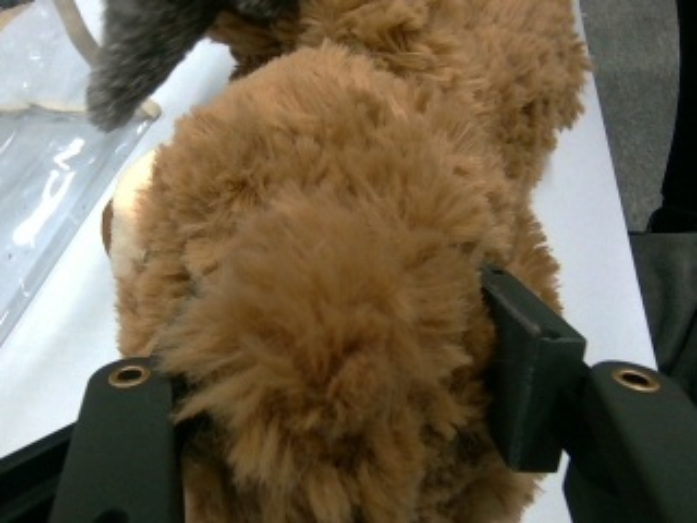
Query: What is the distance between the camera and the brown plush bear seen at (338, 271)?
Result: 2.8 in
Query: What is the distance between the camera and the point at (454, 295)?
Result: 3.0 in
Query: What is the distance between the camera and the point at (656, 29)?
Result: 53.4 in
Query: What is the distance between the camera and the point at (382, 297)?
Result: 2.8 in
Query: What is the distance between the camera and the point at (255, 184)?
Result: 3.2 in
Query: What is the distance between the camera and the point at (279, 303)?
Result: 2.7 in
